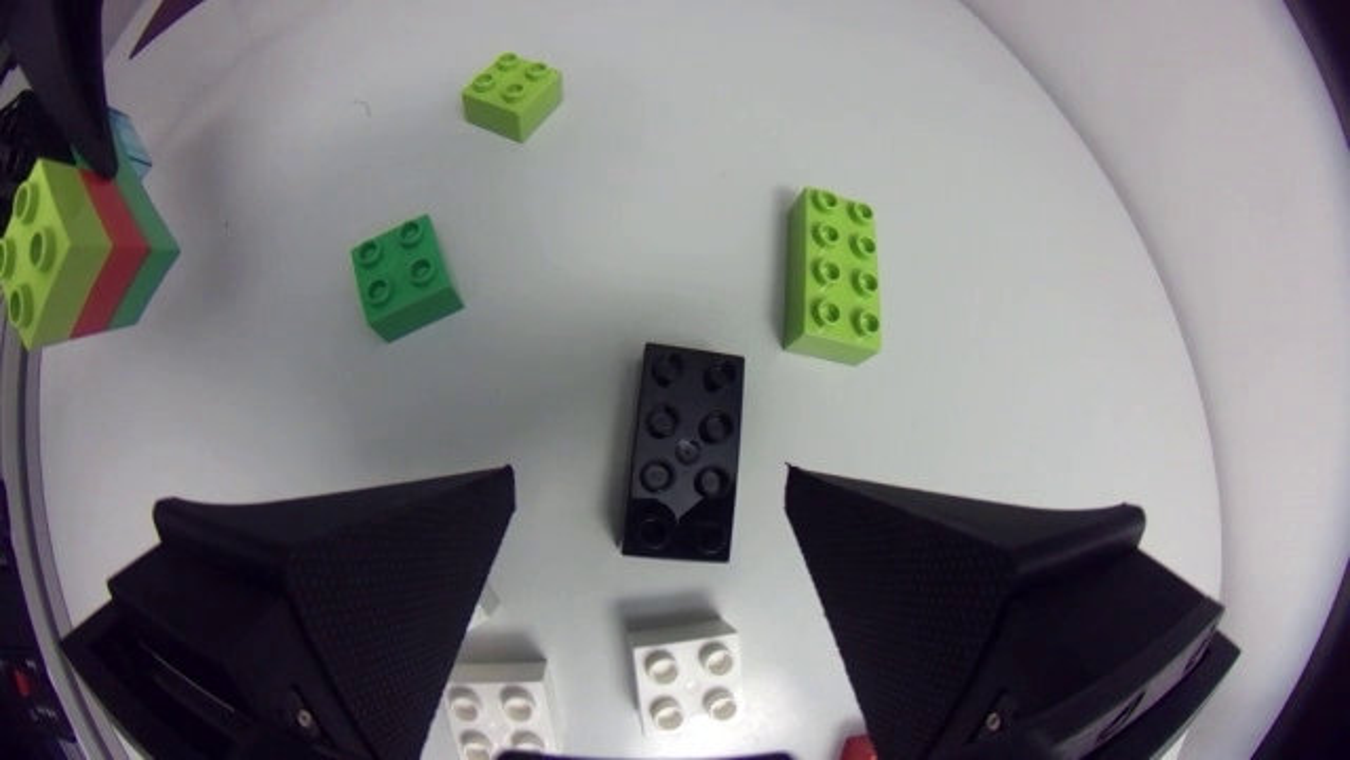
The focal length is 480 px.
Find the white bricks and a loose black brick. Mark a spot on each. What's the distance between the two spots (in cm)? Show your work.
White bricks: at (684, 676), depth ~ 11.6 cm
Loose black brick: at (686, 431), depth ~ 13.7 cm
Gap across the image ~ 7.0 cm
Depth gap = 13.7 - 11.6 = 2.1 cm
Total distance = sqrt(gap across the image**2 + depth gap**2) = sqrt(7.0**2 + 2.1**2) = 7.3 cm
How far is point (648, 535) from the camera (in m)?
0.13
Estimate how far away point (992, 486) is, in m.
0.17
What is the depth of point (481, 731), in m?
0.10
